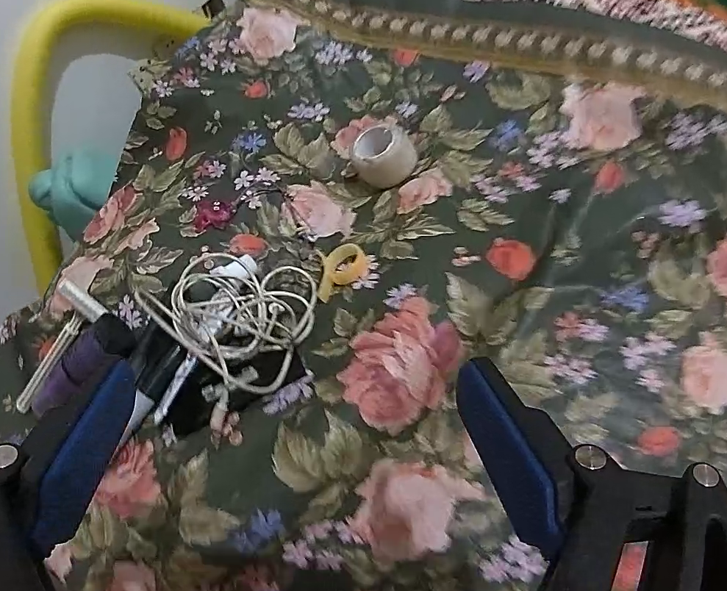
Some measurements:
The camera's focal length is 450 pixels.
Operator: Assess if the tape roll at pixel (384, 155) is at a larger distance from the camera than the bedspread at pixel (635, 346). Answer yes or no.
Robot: yes
Operator: How far back from the lens is pixel (429, 366)? Answer in a sentence.
Robot: That's 199mm.
Operator: what is distance of pixel (222, 141) to the camera
Tell me briefly.
Robot: Looks like 297mm.
Operator: Which of pixel (430, 41) and pixel (140, 381) is at the greater distance from the camera? Answer in a sentence.
Robot: Pixel (430, 41) sits farther back.
Operator: Is it pixel (136, 478) or pixel (465, 60) that's farther from the camera? Tell me briefly.
Robot: Looks like pixel (465, 60).
Operator: need distance pixel (222, 141) to the tape roll at pixel (384, 155)
Tell me briefly.
Robot: About 122mm, straight-line.
Operator: Could you estimate how far pixel (301, 566) is from the camera? Answer in a sentence.
Robot: It's about 188mm away.
Operator: How far would I have to move to get from pixel (301, 566) to the bedspread at pixel (635, 346) in a straight line? Tell me briefly.
Robot: ~194mm
